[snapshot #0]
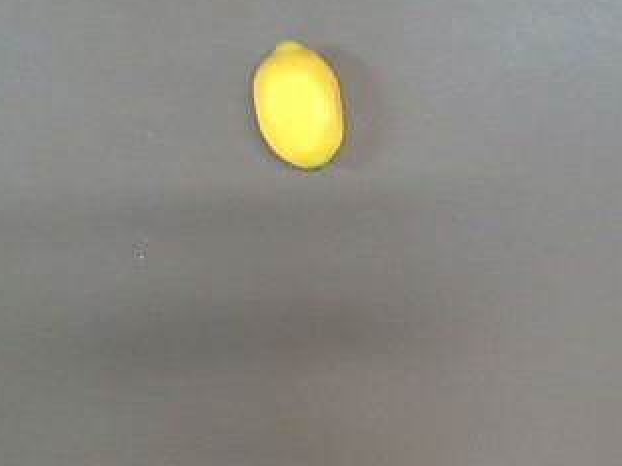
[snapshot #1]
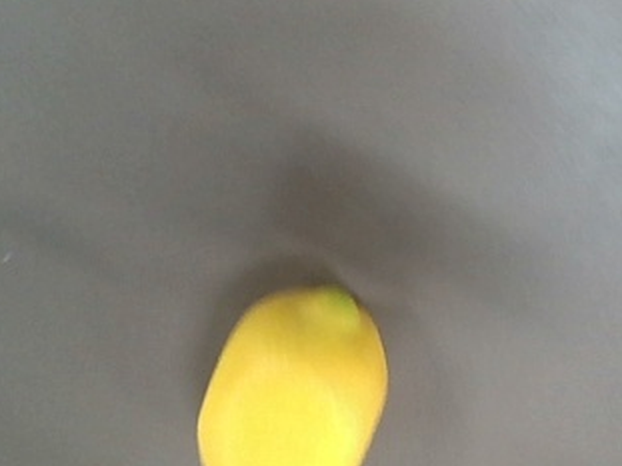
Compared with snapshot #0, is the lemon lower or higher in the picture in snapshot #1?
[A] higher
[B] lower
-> B
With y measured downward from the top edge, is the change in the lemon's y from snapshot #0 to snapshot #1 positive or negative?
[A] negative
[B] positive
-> B
